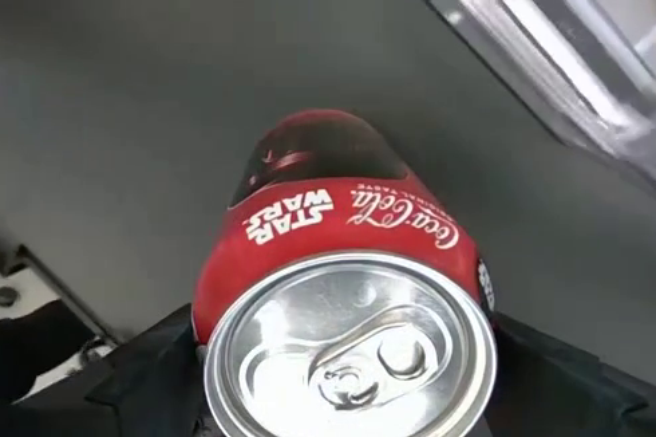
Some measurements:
I need to know whether the can at pixel (343, 300) is less than 0.53 inches from the hand's fingertips. Answer yes or no.
No.

